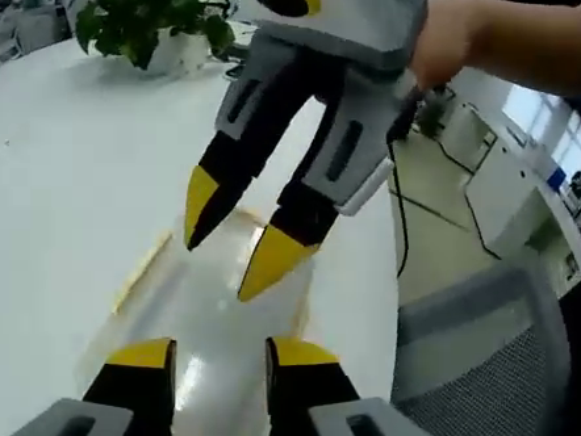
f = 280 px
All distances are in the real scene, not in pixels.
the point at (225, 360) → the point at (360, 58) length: 22.8 cm.
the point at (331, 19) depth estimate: 7.8 cm.
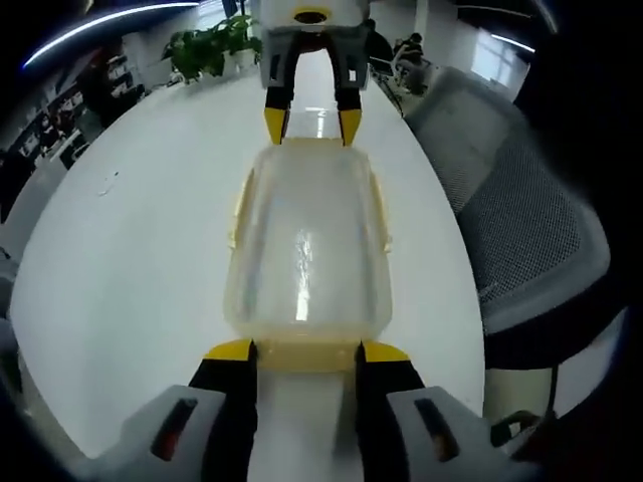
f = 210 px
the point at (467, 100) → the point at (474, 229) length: 25.4 cm.
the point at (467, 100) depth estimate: 24.5 cm.
